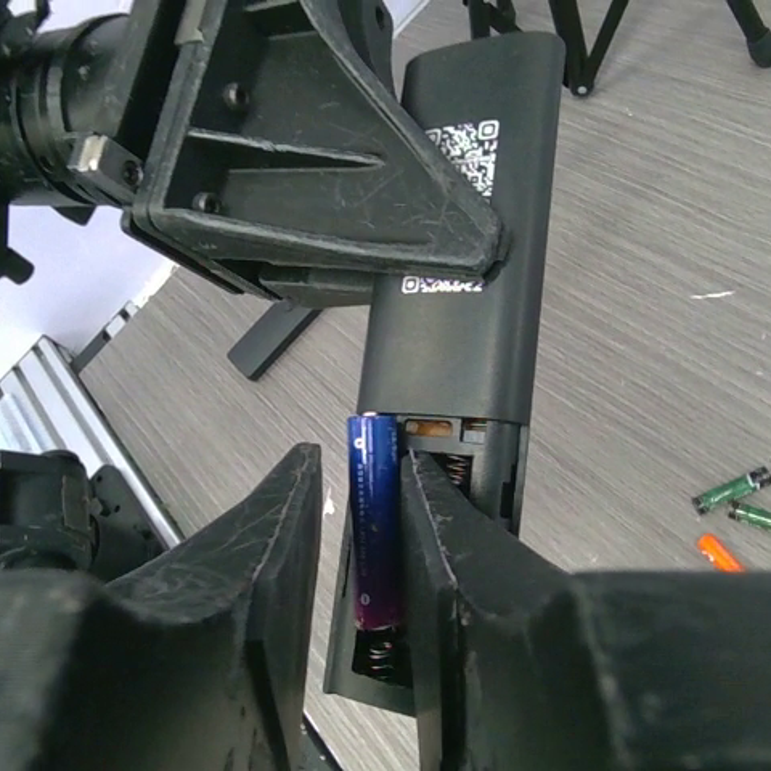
Operator: Tell me how much farther the gripper must advance to line up with the remote control at (465, 307). [m]
Robot: Roughly 0.023 metres.
Operator: gripper axis vs the remote control at (465, 307): inside 0.02 metres? Reply YES or NO.
Robot: NO.
